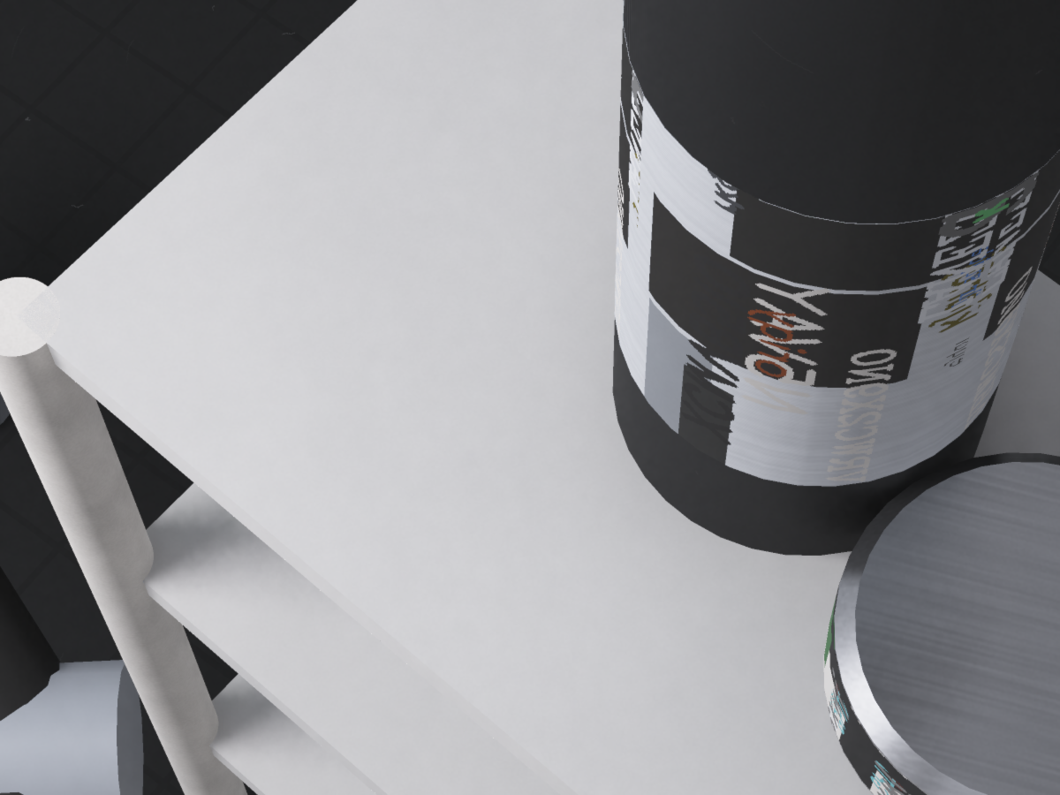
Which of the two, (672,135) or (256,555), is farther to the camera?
(256,555)

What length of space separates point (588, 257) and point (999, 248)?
0.166 metres

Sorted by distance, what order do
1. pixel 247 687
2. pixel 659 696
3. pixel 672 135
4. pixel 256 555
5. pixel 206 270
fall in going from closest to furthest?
pixel 672 135 → pixel 659 696 → pixel 206 270 → pixel 256 555 → pixel 247 687

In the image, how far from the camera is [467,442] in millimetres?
615

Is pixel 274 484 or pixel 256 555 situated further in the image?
pixel 256 555

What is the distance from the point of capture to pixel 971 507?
0.568 m

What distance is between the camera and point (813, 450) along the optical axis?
54.9 centimetres

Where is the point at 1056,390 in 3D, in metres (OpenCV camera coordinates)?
(0.123, -0.002, 0.619)

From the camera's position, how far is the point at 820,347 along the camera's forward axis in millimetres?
506

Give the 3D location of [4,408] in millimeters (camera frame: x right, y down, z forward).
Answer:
(-259, 5, 1305)

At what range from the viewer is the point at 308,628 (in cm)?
76.1

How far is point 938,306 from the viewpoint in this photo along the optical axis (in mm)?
496

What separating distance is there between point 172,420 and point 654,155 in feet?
0.586

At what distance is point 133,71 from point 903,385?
3.081 feet

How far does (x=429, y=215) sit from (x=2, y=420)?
711mm

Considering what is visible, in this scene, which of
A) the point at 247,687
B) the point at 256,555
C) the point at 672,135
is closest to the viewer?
the point at 672,135

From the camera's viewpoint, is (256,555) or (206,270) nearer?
(206,270)

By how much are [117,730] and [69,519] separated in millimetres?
305

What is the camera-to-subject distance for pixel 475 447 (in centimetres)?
61.5

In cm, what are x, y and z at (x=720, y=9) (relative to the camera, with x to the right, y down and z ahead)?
(3.0, -6.2, 42.2)

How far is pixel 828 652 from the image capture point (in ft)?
1.886

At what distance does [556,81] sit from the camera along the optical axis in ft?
2.155

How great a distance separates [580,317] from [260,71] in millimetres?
803
